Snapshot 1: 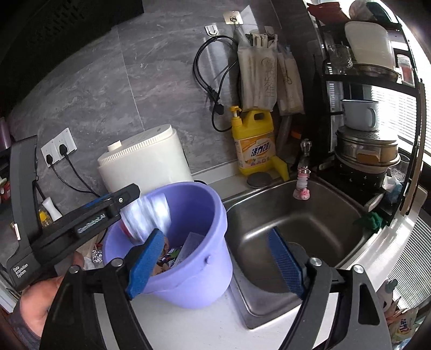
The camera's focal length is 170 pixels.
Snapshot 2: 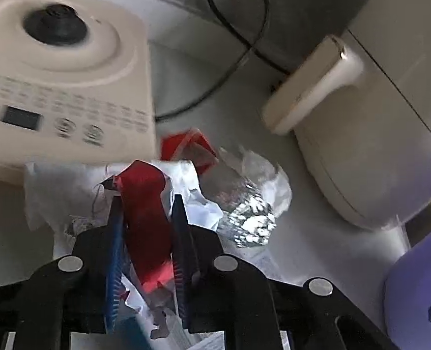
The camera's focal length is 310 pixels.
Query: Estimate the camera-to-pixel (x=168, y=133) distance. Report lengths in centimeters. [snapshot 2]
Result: Roughly 24.8 cm.
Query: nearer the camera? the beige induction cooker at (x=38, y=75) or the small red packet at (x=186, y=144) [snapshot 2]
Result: The closer one is the beige induction cooker.
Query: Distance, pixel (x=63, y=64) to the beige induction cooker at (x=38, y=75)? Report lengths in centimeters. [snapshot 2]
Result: They're about 2.4 cm apart.
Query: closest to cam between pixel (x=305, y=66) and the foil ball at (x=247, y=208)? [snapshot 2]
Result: The closer one is the foil ball at (x=247, y=208).
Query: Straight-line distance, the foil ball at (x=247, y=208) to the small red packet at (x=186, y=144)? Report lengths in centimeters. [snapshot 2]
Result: I'd say 6.3 cm.
